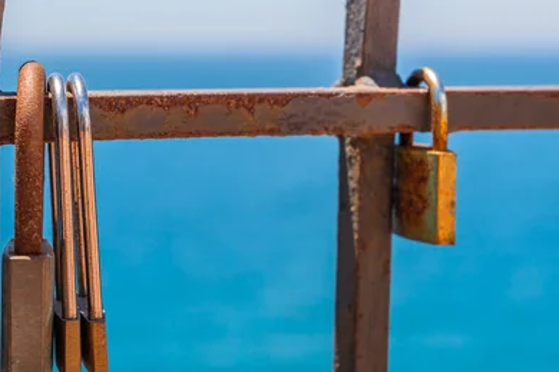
<question>Please report the distance between the lens and the padlock at pixel x=27, y=249.</question>
<answer>0.505 m</answer>
<question>Checking: how far is the padlock body at pixel x=27, y=318 from my camera right now?</question>
<answer>0.502 m</answer>
<question>The padlock shackle at pixel x=86, y=196 — depth?</question>
<answer>0.512 m</answer>
<question>In this picture, how far from the camera is point x=53, y=286?</question>
<answer>0.511 m</answer>
<question>distance camera point x=465, y=113</question>
<answer>0.576 m</answer>
<question>How much distance separates the camera from point x=432, y=189?</question>
<answer>0.561 m</answer>
<question>I want to know how far point x=29, y=77 is from the camera.</question>
<answer>0.505 m</answer>
